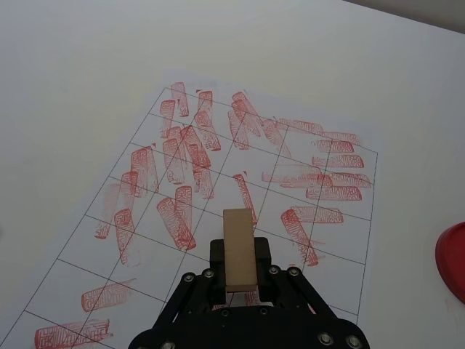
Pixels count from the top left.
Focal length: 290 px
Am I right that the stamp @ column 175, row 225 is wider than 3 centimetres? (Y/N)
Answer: N
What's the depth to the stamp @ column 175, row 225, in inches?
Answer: 8.1
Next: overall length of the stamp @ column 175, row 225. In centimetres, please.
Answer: 4.2
